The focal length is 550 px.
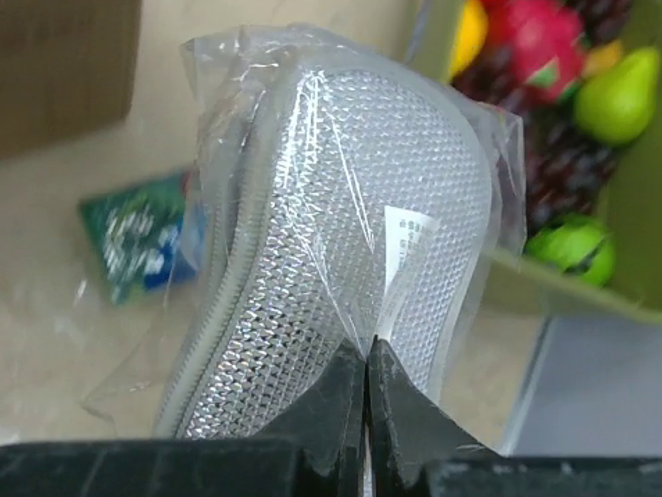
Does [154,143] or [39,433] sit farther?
[154,143]

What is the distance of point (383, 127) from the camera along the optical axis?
0.164 metres

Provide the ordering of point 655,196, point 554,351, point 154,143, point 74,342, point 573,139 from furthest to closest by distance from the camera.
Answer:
point 554,351
point 573,139
point 655,196
point 154,143
point 74,342

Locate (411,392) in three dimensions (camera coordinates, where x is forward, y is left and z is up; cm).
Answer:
(9.8, -1.5, -2.6)

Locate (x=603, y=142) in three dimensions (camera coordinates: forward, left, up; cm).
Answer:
(51.7, -26.5, 10.4)

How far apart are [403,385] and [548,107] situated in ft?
1.681

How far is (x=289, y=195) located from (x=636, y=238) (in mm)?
441

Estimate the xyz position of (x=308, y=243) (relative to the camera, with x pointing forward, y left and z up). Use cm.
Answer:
(15.1, 0.6, 0.1)

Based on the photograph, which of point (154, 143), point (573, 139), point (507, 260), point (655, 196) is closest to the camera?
point (507, 260)

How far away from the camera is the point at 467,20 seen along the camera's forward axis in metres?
0.470

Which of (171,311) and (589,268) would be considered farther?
(589,268)

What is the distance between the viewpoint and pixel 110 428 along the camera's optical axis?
0.397m

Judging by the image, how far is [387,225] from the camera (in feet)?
0.524

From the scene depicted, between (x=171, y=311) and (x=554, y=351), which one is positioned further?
(x=554, y=351)

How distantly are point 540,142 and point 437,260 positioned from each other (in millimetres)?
411

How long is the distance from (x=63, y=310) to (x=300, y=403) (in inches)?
14.11

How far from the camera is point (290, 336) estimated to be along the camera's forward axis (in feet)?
0.483

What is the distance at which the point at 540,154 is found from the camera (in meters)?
0.509

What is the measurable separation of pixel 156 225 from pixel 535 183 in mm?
321

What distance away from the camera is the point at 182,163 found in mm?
452

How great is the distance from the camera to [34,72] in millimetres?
315

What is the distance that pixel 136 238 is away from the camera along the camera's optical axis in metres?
0.370
